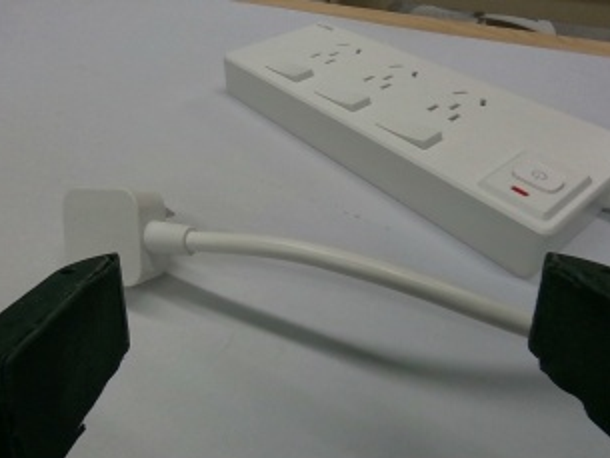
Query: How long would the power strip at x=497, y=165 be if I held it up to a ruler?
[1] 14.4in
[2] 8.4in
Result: 2
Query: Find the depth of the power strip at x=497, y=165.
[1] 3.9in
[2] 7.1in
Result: 2
